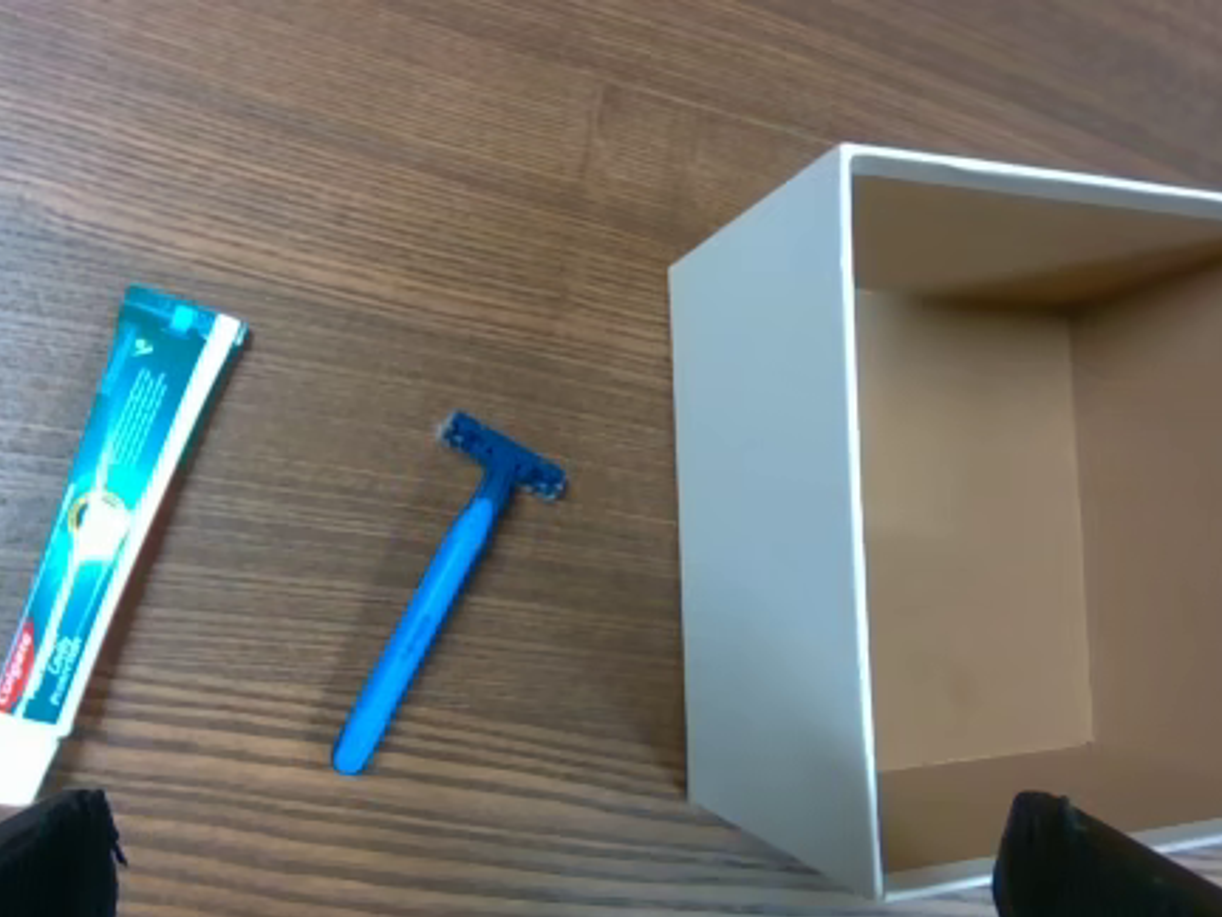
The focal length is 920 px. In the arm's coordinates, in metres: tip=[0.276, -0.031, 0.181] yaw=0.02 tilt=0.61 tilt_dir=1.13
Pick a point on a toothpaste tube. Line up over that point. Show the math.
Toothpaste tube: pixel (179, 341)
Going straight down, the gripper lands at: (368, 676)
Error right in the image ~ -0.055 m
Error up in the image ~ 0.095 m
Image right, in the arm's axes = (cos(yaw), sin(yaw)) = (cos(0.02), sin(0.02)) = (1.000, 0.020)
Image up, in the arm's axes = (-sin(yaw), cos(yaw)) = (-0.020, 1.000)
Move = error right * image right + error up * image up = -0.055 * (1.000, 0.020) + 0.095 * (-0.020, 1.000) = (-0.057, 0.094) m
Goal = tip + move = (0.276, -0.031) + (-0.057, 0.094) = (0.219, 0.063) m
Distance to move = sqrt((-0.057)**2 + 0.094**2) = 0.110 m
Lined up before moving (within 0.02 m)? 0.110 >= 0.02, so no
